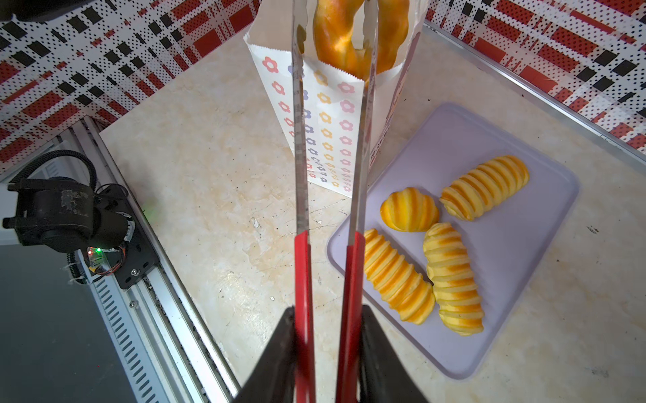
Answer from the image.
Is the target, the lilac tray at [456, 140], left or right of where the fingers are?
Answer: Right, judging by the image.
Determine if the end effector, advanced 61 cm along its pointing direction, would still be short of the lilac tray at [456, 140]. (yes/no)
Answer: no
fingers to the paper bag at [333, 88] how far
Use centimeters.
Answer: Close to 16.3 cm.
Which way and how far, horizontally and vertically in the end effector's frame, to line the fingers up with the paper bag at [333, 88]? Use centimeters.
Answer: Move the gripper 0.7 cm right and 7.8 cm up.
